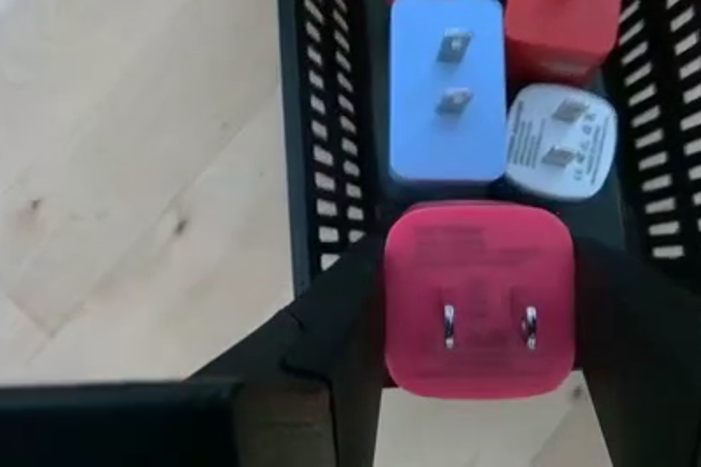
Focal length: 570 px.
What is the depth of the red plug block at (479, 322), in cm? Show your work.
Actual size ≈ 3.3 cm
Edges: (479, 201), (479, 399)
Size in pixels = 399 − 201 = 198 px
Distance from the camera = focal length × actual size / size in pixels = 570 × 3.3 / 198 = 9.5 cm
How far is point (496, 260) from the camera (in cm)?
9.5
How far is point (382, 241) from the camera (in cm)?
10.3
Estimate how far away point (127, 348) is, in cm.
18.2
